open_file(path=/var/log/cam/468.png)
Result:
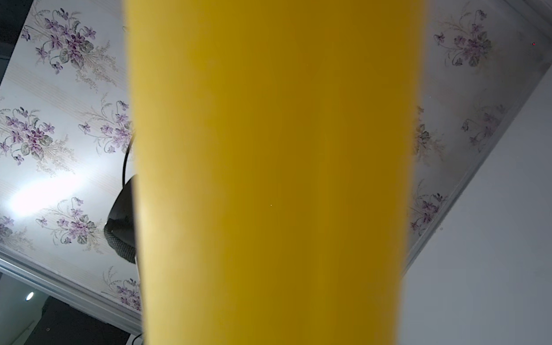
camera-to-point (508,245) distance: 51.5 cm
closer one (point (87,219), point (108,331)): Point (87,219)
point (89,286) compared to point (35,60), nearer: Point (35,60)
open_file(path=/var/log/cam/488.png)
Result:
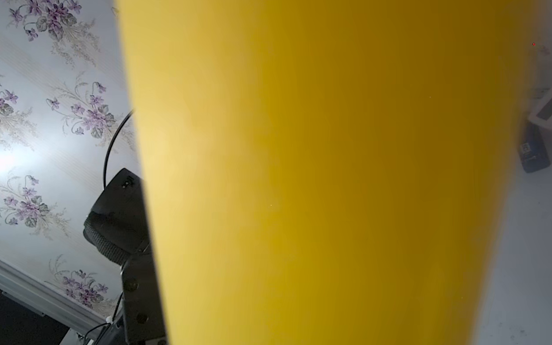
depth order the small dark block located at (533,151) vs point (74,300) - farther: Point (74,300)
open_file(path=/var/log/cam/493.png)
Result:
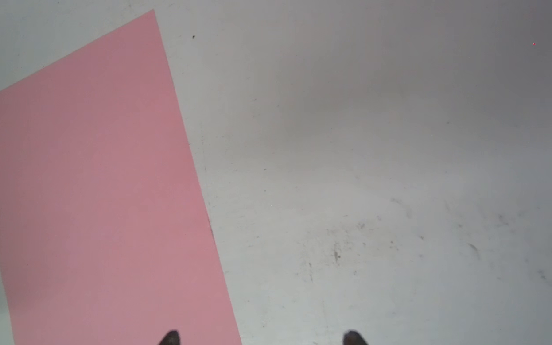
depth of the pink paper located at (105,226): 23.3 cm
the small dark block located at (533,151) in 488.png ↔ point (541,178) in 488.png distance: 4.7 cm
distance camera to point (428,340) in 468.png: 54.9 cm
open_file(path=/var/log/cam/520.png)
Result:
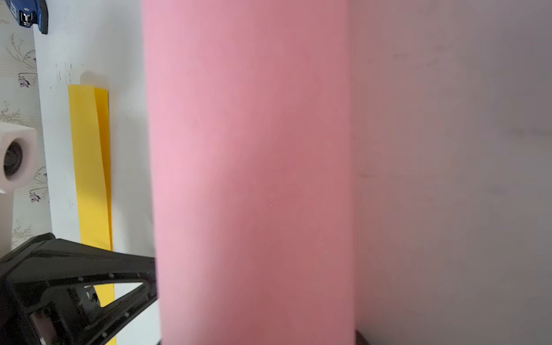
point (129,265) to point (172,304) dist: 12.8 cm
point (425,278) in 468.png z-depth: 62.4 cm
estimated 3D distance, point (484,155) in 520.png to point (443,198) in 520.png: 1.3 cm
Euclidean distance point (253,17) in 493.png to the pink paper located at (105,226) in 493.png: 19.0 cm
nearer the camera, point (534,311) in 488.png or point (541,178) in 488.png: Point (534,311) in 488.png
